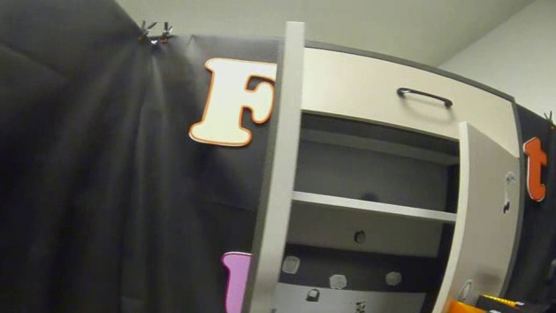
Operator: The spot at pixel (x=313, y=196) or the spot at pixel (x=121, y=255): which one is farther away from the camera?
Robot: The spot at pixel (x=121, y=255)
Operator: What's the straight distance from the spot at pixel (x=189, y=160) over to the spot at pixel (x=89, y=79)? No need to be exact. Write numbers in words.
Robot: Thirty-eight centimetres
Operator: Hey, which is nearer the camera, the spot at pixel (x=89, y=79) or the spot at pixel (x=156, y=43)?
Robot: The spot at pixel (x=89, y=79)
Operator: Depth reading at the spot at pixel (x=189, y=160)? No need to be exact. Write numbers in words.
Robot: Seventy-seven centimetres
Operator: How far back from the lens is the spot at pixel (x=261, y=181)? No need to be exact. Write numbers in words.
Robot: Seventy-seven centimetres
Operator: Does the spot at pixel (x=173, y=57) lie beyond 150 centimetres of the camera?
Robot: No
